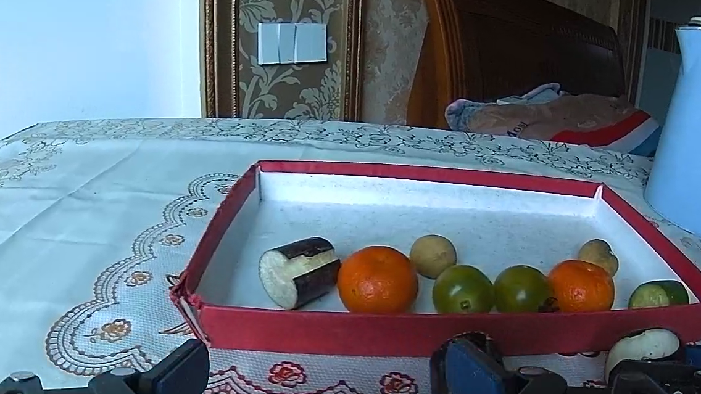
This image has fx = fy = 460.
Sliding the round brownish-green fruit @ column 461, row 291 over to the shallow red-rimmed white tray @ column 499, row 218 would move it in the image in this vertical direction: up.
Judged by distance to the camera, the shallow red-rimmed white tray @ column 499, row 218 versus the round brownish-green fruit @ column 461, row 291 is farther.
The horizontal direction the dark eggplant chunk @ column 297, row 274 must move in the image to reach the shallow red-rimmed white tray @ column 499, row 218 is right.
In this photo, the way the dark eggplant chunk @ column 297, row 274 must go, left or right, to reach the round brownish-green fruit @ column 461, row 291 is right.
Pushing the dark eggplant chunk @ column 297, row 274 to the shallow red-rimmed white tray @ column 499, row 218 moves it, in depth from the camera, farther
